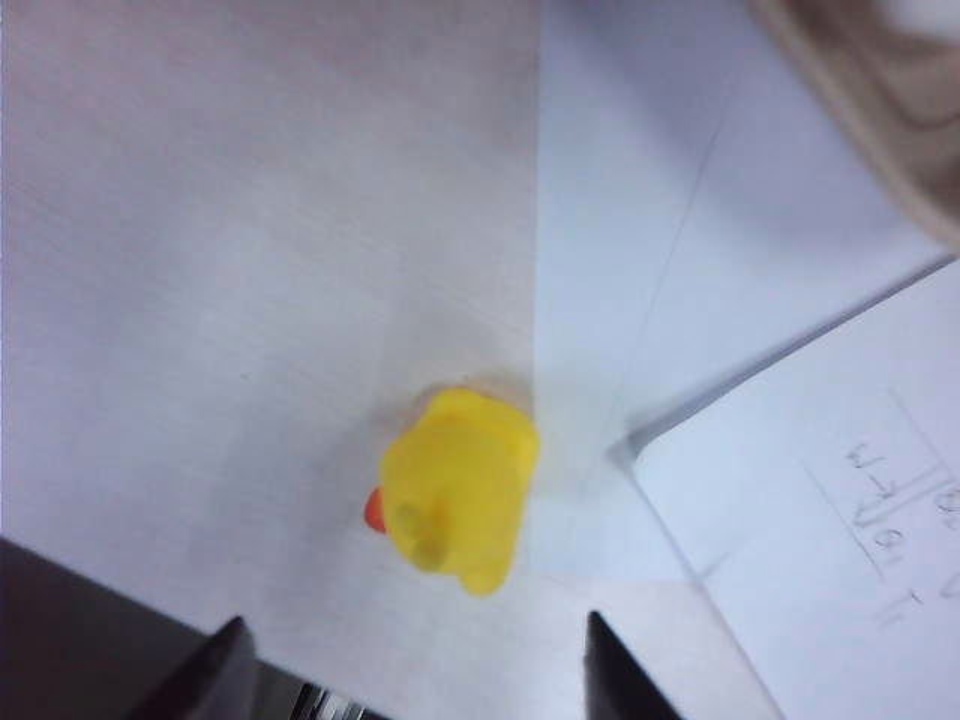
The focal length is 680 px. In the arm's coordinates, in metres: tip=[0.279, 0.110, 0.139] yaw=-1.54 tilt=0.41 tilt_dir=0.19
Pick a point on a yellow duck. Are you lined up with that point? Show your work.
Yellow duck: at (447, 498)
Spot straight below the gripper: (471, 480)
Gap right in the image ≈ -0.005 m
Gap up in the image ≈ -0.004 m
Image right, in the arm's axes = (cos(yaw), sin(yaw)) = (cos(-1.54), sin(-1.54)) = (0.031, -1.000)
Image up, in the arm's axes = (-sin(yaw), cos(yaw)) = (1.000, 0.031)
Move = gap right × image right + gap up × image up = -0.005 × (0.031, -1.000) + (-0.004) × (1.000, 0.031) = (-0.004, 0.005) m
Target = tip + move = (0.279, 0.110) + (-0.004, 0.005) = (0.275, 0.115) m
Distance to move = √((-0.004)² + 0.005²) = 0.006 m
Lined up (within 0.02 m)? 0.006 < 0.02, so yes
